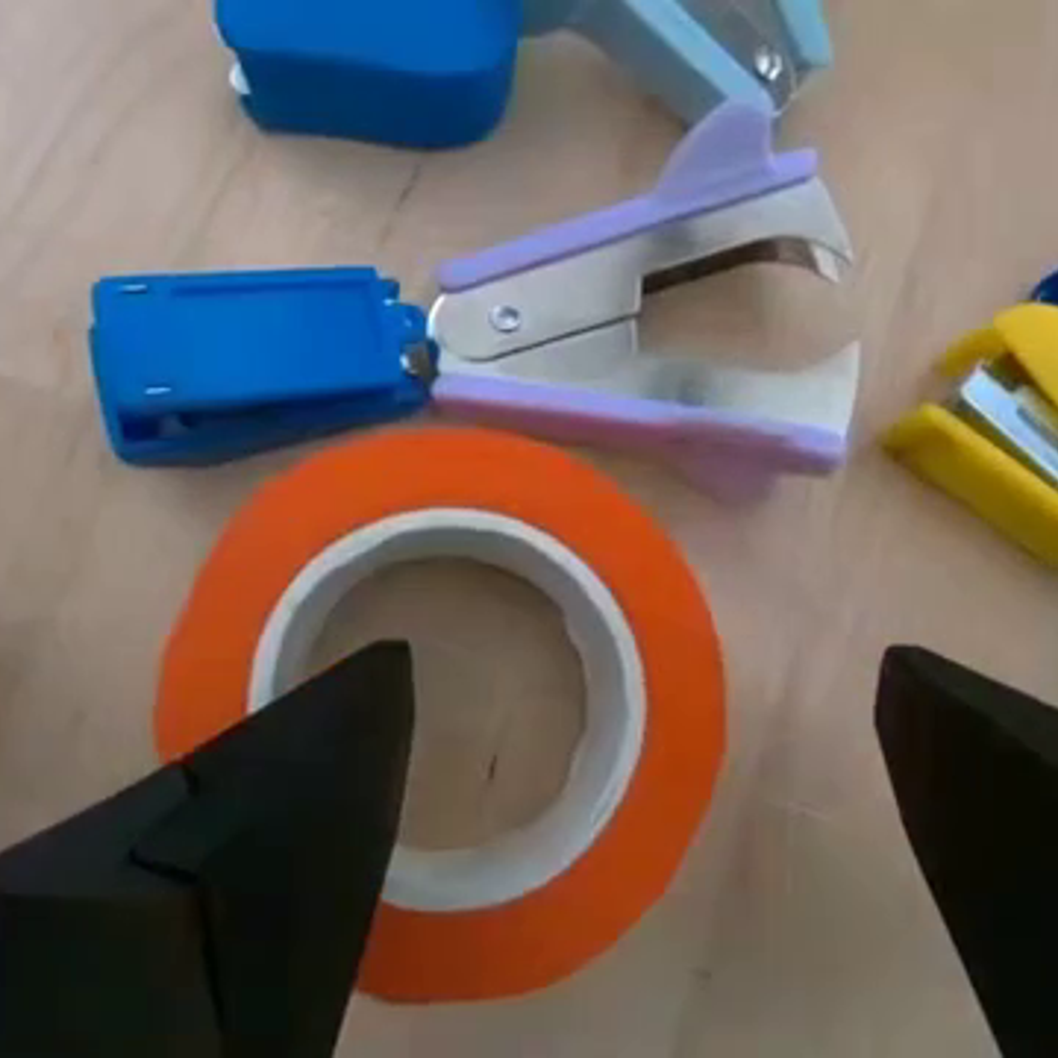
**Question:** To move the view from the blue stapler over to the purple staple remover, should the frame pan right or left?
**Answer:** right

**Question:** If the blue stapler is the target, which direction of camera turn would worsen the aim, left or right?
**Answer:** right

